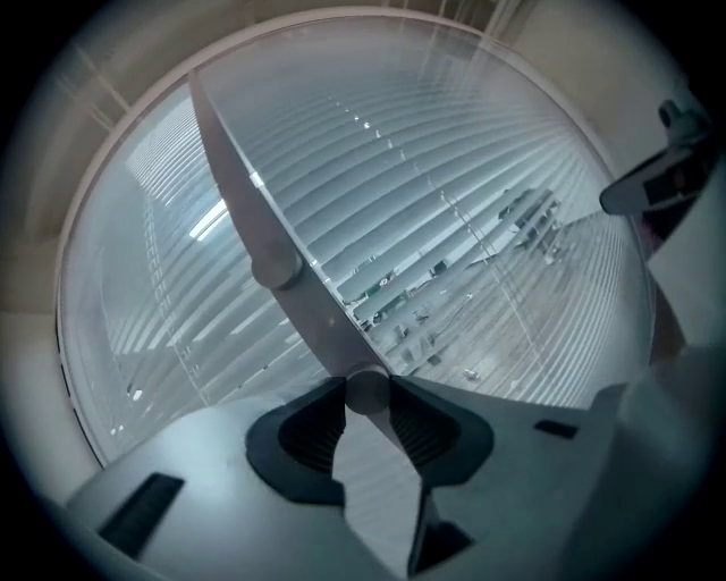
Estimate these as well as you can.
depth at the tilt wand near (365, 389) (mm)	97
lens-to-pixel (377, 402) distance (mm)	96
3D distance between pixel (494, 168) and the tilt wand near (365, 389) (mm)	292
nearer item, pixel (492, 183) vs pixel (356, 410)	pixel (356, 410)
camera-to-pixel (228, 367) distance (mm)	142
